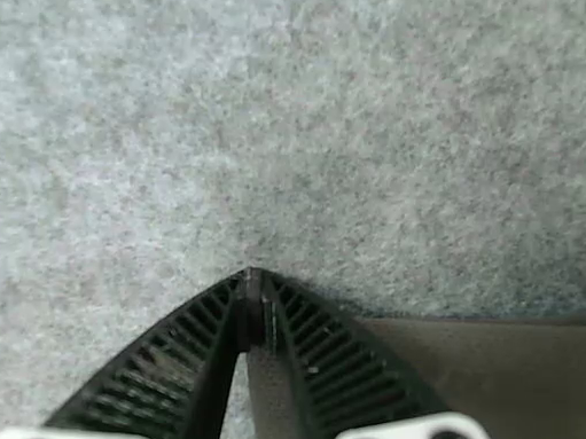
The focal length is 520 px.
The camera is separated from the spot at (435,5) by 0.10 m.
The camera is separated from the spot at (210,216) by 0.11 m.
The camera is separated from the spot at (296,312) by 0.11 m.
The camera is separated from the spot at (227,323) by 0.10 m.
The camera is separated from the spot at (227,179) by 0.11 m.
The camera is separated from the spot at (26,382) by 0.12 m.
